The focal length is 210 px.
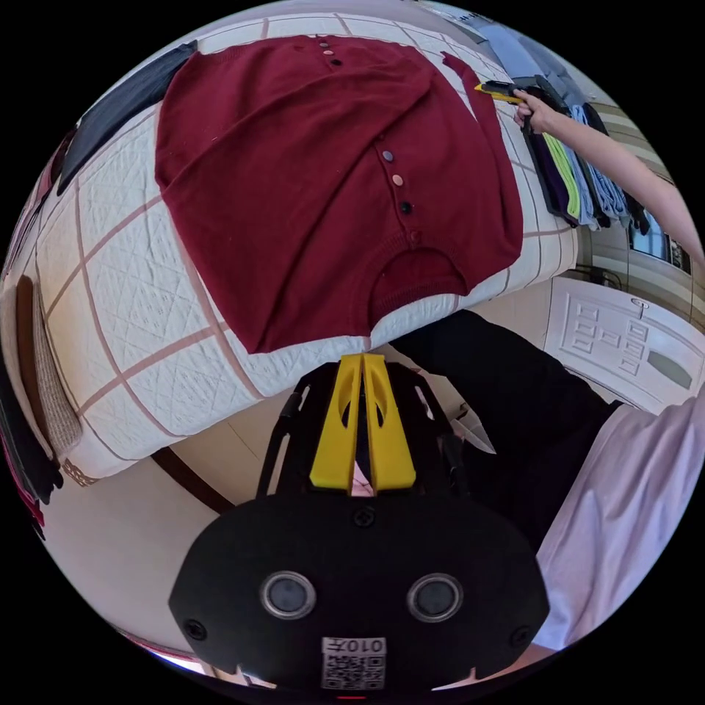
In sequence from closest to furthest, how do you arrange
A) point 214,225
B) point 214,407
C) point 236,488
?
point 214,225
point 214,407
point 236,488

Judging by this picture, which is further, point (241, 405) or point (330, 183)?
point (241, 405)

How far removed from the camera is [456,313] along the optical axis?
1.536 ft

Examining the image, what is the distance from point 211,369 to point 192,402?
0.287 ft

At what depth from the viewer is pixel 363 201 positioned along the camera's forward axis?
0.884ft

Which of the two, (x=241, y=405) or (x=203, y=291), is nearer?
(x=203, y=291)

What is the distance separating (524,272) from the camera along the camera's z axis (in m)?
0.485

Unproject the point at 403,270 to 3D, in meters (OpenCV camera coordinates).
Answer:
(0.084, -0.155, 0.338)

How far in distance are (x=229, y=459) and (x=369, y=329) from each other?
1.489m

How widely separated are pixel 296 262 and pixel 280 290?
4.7 cm

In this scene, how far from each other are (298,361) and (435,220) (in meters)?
0.362

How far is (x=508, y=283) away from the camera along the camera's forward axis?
0.478 metres

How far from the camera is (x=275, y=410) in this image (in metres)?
1.191

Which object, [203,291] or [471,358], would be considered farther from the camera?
[471,358]

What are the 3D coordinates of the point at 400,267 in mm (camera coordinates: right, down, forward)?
(78, -158, 334)

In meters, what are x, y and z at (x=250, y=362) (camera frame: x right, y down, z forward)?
(-0.178, 0.006, 0.319)

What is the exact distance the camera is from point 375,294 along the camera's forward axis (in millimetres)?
336

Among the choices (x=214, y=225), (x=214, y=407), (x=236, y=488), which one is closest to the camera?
(x=214, y=225)

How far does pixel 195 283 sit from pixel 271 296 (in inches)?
4.88

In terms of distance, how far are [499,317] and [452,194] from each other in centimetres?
163.1

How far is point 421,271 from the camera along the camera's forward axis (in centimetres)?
35.1

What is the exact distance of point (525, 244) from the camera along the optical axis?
1.427 feet

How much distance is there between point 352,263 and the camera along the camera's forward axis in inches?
11.90
